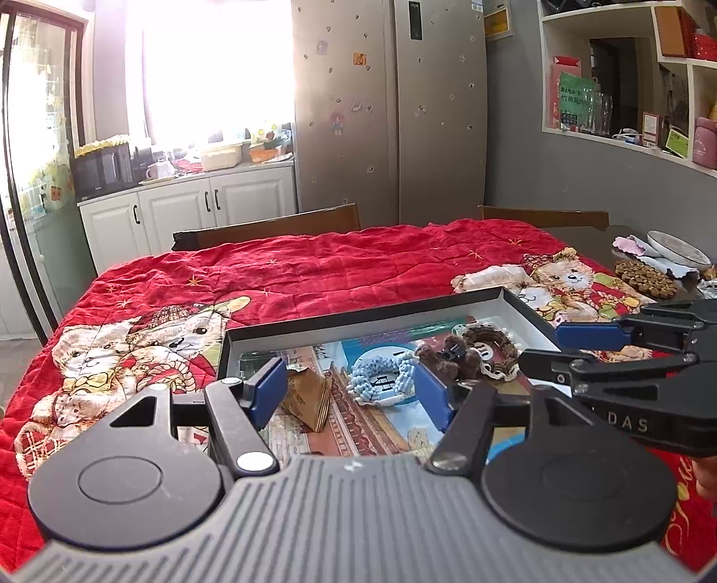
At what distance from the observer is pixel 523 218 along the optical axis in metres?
0.834

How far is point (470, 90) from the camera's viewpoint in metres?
1.309

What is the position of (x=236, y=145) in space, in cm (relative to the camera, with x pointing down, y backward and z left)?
(-77.9, -167.2, 65.7)

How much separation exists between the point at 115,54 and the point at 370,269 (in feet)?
7.811

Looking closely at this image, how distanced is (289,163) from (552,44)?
141.8cm

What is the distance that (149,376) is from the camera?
302 mm

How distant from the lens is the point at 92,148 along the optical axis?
136.5 centimetres

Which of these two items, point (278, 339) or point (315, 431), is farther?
point (278, 339)

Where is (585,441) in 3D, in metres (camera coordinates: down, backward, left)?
(0.036, -0.057, -0.053)

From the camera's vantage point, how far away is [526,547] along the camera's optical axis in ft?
0.113

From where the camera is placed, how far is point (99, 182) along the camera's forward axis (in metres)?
1.465

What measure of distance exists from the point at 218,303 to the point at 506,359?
1.208 ft

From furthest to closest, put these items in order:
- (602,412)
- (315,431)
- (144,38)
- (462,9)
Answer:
(144,38) > (462,9) > (315,431) > (602,412)

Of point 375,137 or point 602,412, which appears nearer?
point 602,412

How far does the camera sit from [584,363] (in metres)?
0.139

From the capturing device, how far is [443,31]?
1154 millimetres

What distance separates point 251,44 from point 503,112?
159.6 cm

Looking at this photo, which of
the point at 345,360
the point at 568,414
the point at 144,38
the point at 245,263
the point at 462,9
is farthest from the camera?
the point at 144,38

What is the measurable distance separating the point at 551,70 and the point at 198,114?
203.7 cm

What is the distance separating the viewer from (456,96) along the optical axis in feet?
4.306

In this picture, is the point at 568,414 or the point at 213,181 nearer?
the point at 568,414

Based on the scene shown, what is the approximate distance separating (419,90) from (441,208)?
0.568 metres

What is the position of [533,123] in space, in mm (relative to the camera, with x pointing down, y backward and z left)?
(-697, -1172, -773)
